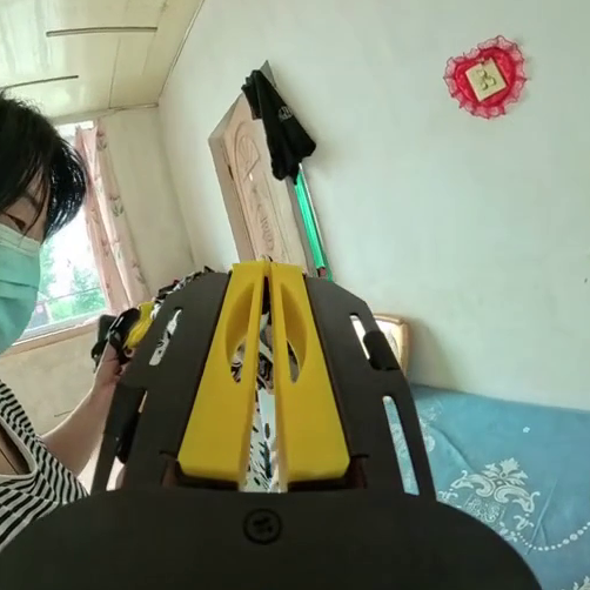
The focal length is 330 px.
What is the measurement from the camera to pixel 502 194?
920mm

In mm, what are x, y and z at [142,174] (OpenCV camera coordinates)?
(-1683, -1331, 3251)

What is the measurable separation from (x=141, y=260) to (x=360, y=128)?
2772 mm

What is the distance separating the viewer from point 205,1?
1.876 m

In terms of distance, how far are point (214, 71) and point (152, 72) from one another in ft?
3.661

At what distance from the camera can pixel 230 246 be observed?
2708 millimetres

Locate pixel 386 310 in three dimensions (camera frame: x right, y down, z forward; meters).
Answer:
(0.426, 0.075, 1.515)

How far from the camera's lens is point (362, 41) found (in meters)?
1.091

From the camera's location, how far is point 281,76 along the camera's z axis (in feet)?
5.120

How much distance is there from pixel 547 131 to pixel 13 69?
3.598m

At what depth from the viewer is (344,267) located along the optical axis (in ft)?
5.514

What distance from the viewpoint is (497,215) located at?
3.140 ft

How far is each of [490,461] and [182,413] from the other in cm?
109.4

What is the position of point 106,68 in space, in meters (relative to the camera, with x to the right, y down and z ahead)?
(-1.742, -2.113, 2.307)

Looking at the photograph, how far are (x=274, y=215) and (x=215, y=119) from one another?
3.410ft

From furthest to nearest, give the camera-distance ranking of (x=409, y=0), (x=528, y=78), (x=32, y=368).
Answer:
(x=32, y=368) > (x=409, y=0) > (x=528, y=78)

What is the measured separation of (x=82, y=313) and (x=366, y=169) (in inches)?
125.58

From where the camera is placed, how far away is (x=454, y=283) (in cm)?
117.6

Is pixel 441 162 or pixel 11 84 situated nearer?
pixel 441 162

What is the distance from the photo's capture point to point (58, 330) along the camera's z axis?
290.4 centimetres

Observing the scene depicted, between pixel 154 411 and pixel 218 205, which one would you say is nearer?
pixel 154 411

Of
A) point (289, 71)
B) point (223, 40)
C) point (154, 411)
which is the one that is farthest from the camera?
point (223, 40)
